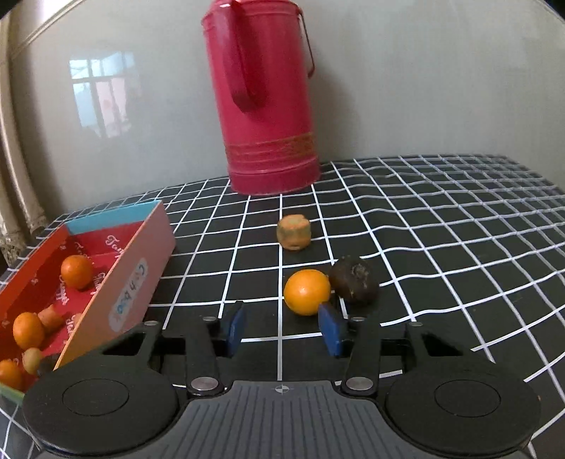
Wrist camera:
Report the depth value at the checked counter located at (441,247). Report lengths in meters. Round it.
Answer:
roughly 0.22m
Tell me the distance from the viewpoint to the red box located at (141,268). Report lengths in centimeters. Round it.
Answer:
roughly 20cm
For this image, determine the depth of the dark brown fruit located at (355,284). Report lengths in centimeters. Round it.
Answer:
roughly 17cm
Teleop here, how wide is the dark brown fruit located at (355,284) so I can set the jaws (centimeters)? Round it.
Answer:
roughly 3cm
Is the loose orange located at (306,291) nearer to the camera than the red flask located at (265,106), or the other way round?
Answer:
the loose orange
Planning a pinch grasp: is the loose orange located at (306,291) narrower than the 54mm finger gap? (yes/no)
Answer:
yes
